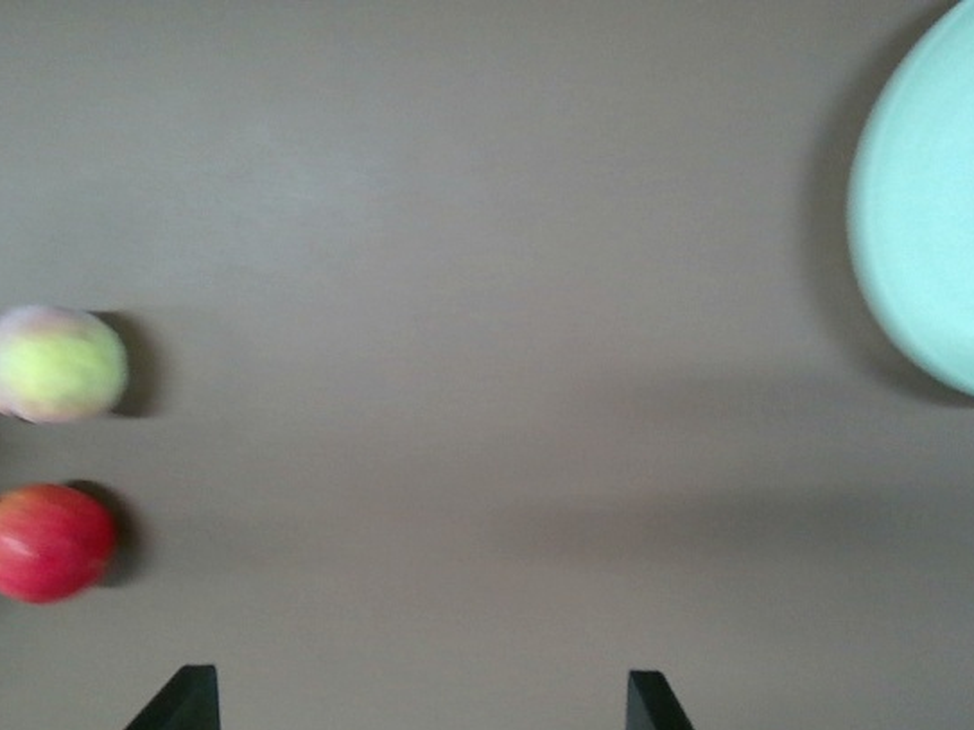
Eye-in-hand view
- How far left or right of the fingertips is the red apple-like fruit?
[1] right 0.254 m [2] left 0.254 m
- [2]
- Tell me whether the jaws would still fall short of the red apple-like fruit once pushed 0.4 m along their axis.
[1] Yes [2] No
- [2]
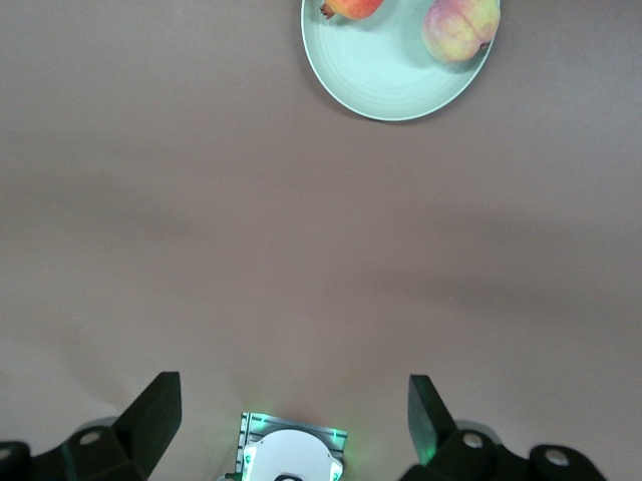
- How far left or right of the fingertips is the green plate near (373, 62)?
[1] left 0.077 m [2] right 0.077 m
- [2]
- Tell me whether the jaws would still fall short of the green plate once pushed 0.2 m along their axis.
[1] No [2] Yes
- [2]
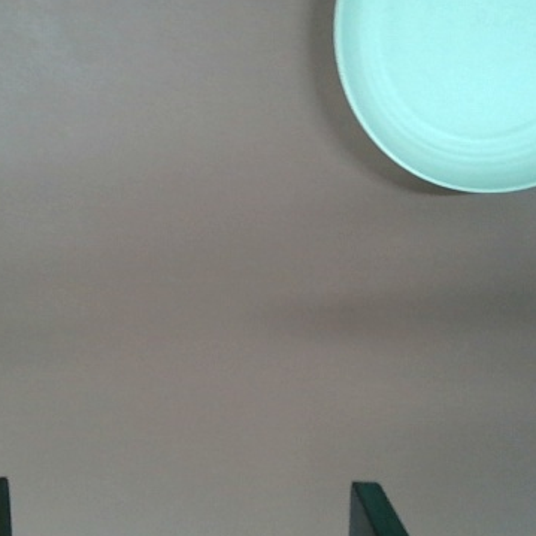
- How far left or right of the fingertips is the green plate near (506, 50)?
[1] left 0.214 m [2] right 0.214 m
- [2]
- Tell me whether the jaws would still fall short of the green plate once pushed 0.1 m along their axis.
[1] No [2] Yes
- [2]
